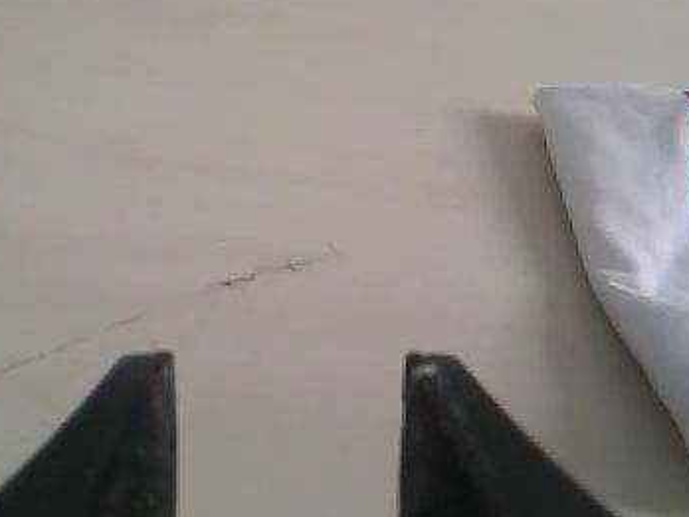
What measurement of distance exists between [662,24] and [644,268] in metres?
0.285

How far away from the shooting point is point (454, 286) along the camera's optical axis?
402 mm

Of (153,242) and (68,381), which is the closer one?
(68,381)

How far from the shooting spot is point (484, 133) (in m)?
0.495

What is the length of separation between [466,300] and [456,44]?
0.222 metres

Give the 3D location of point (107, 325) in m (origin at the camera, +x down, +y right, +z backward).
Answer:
(0.024, -0.086, -0.354)

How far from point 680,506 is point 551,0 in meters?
0.387

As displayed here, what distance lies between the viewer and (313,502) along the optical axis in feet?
1.032

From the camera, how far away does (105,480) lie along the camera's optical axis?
0.307 feet

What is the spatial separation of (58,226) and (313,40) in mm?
213

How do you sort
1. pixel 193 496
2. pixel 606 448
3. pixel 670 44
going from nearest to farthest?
1. pixel 193 496
2. pixel 606 448
3. pixel 670 44

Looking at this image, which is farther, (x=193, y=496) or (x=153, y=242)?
(x=153, y=242)

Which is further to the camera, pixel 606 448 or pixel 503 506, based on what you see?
pixel 606 448

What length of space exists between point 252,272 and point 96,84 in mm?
150

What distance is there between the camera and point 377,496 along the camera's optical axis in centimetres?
32.0

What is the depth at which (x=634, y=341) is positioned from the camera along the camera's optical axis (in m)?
0.377

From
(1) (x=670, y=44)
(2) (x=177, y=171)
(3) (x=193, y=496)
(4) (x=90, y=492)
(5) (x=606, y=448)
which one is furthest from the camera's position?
(1) (x=670, y=44)

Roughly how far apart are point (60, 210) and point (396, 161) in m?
0.160

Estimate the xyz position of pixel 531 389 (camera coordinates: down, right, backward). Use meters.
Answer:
(0.047, 0.068, -0.366)

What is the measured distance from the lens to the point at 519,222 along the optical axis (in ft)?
1.454

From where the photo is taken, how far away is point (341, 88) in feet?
1.667

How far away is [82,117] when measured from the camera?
1.466 ft

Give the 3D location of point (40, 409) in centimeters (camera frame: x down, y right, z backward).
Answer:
(4.9, -10.0, -32.1)
